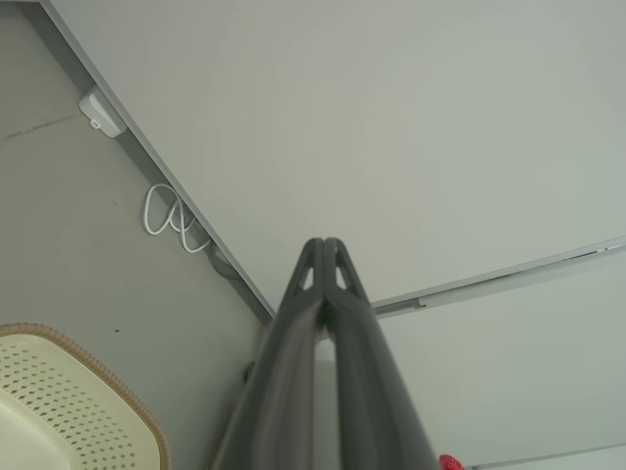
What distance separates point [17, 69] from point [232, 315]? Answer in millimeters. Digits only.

693

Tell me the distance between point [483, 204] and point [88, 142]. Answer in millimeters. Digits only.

851

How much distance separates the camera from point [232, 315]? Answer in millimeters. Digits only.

911

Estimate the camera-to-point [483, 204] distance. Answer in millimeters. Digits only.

704

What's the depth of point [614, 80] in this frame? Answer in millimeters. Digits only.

528

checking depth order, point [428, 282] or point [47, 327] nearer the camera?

point [47, 327]

